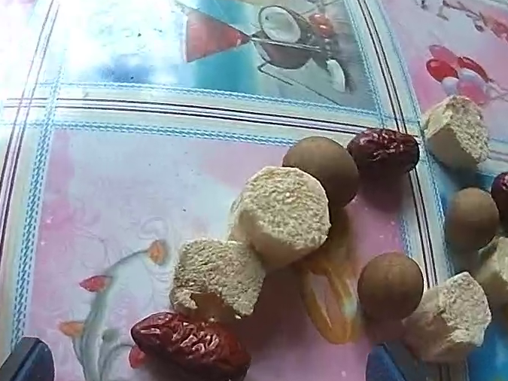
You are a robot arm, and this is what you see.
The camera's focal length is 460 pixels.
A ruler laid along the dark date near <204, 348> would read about 33 mm.
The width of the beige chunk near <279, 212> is 26 mm.
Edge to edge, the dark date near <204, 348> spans 14 mm.
